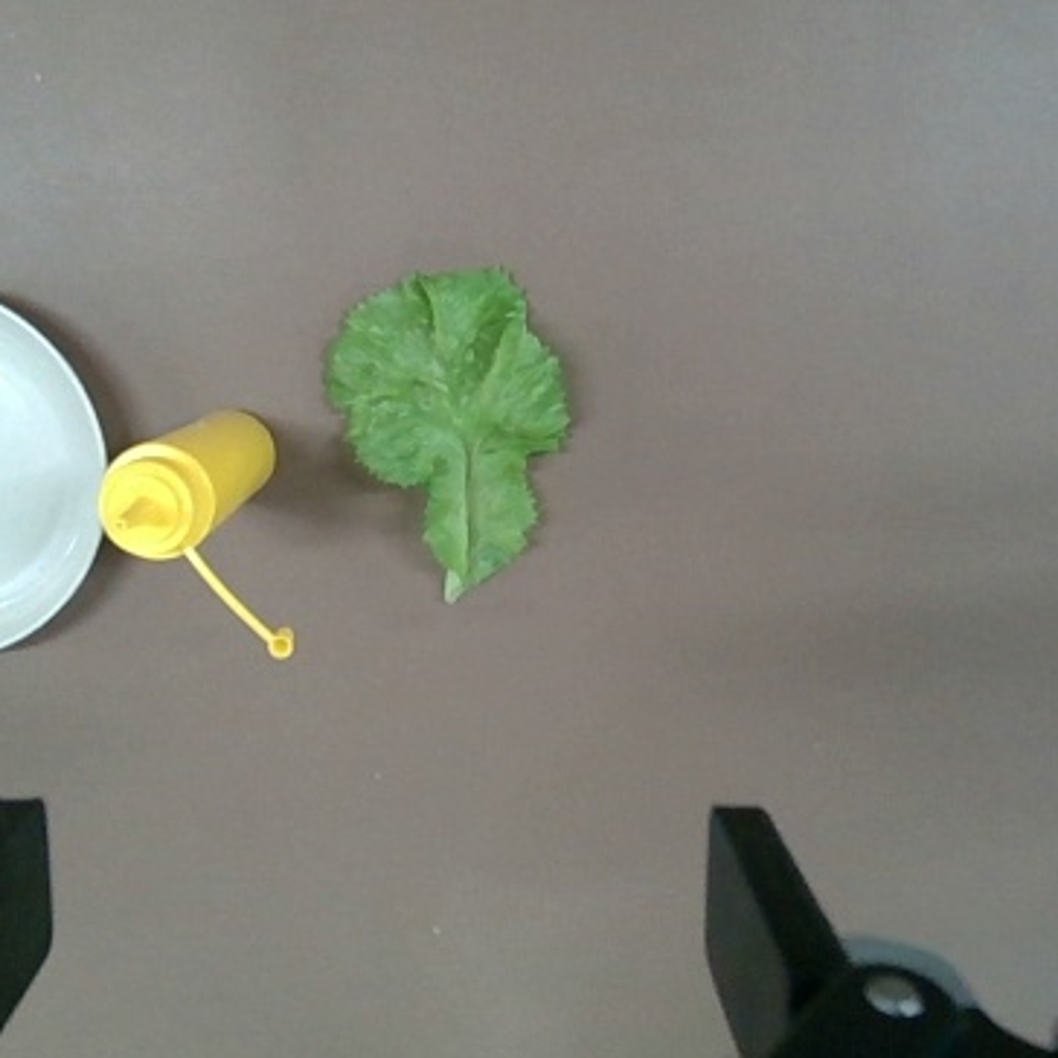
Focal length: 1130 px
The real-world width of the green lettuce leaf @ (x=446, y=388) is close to 106mm.
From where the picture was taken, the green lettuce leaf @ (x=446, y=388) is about 566mm away.
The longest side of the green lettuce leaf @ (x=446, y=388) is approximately 149mm.
